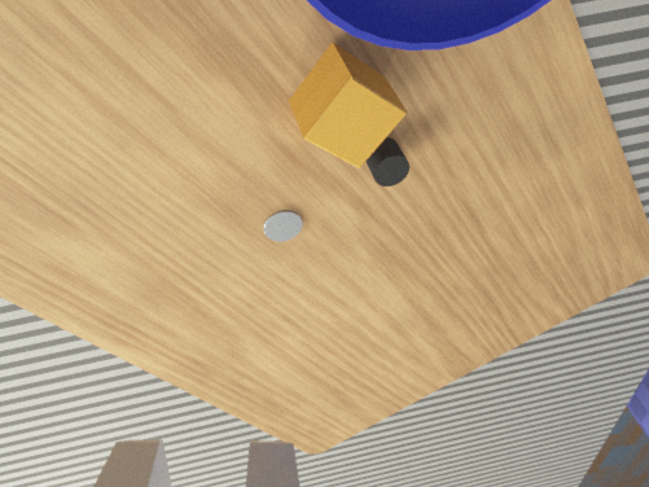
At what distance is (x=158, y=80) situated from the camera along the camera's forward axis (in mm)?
282

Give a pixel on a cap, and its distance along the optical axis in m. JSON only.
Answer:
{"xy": [387, 163], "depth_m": 0.326}

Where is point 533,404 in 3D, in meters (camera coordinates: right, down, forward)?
(0.200, 0.155, 0.598)

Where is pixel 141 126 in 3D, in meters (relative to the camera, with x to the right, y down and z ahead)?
(-0.088, -0.056, 0.295)

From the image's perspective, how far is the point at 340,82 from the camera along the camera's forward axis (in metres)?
0.27

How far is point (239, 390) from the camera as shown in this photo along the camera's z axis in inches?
18.24

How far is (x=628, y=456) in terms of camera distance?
251.4 cm

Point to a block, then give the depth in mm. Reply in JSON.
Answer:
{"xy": [346, 106], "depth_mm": 276}

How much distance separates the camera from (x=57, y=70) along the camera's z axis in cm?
26.7

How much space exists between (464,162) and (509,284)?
13.1 centimetres

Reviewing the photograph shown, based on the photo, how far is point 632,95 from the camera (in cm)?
36.2

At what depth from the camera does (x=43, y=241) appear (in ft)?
1.07

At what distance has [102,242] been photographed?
336mm

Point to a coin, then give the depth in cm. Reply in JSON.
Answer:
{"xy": [283, 226], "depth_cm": 35.8}
